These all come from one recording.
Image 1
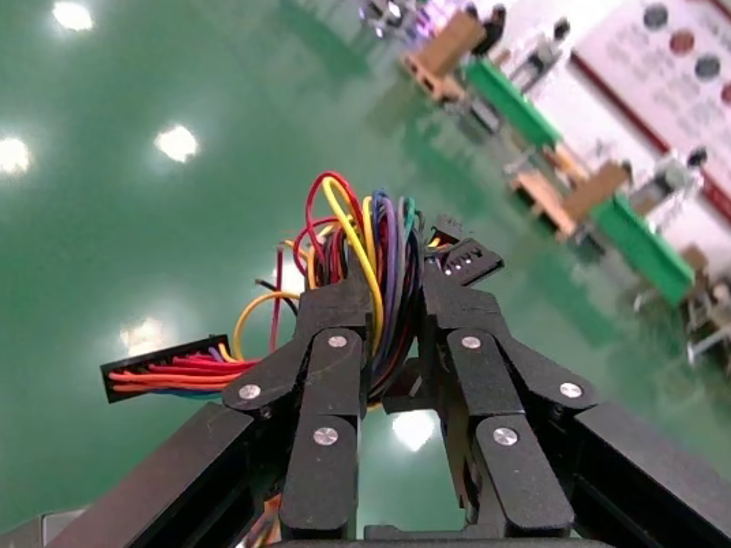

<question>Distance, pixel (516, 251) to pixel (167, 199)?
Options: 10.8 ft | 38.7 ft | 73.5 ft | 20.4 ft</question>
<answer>10.8 ft</answer>
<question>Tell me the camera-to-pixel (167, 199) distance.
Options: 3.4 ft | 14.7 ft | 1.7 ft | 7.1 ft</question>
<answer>7.1 ft</answer>
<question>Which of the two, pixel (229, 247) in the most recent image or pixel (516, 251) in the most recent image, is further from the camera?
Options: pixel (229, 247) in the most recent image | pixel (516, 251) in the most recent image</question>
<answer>pixel (516, 251) in the most recent image</answer>
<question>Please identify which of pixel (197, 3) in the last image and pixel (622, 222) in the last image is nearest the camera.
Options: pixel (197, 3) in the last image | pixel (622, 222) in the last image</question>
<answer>pixel (197, 3) in the last image</answer>
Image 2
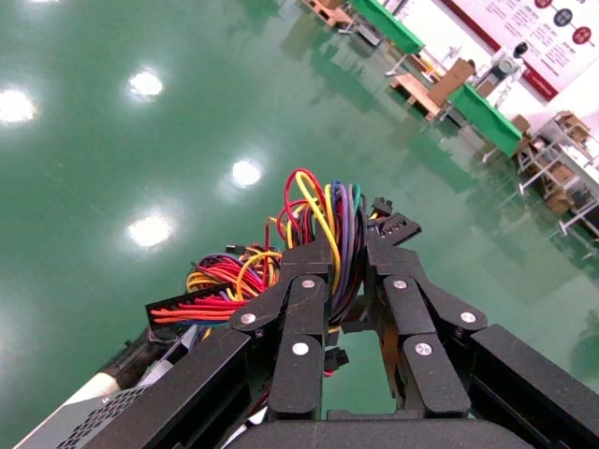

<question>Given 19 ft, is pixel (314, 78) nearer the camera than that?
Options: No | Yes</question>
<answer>Yes</answer>
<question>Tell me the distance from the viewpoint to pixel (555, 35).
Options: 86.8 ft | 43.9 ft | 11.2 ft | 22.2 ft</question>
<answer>22.2 ft</answer>
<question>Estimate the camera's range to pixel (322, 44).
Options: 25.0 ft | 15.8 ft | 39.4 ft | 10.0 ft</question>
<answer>15.8 ft</answer>
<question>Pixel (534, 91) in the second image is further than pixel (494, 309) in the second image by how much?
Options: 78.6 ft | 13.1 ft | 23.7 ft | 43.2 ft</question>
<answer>13.1 ft</answer>
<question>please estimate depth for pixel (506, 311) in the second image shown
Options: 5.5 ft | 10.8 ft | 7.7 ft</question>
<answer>10.8 ft</answer>
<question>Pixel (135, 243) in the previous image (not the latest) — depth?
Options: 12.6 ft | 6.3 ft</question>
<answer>6.3 ft</answer>
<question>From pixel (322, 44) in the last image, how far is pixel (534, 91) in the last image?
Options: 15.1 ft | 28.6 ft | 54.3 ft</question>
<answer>15.1 ft</answer>
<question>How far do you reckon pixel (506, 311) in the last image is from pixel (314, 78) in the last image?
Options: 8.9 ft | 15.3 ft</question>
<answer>8.9 ft</answer>
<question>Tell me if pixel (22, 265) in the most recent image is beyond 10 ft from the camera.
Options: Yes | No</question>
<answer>No</answer>
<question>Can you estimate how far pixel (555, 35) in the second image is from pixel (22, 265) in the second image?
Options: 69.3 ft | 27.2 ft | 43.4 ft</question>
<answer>27.2 ft</answer>
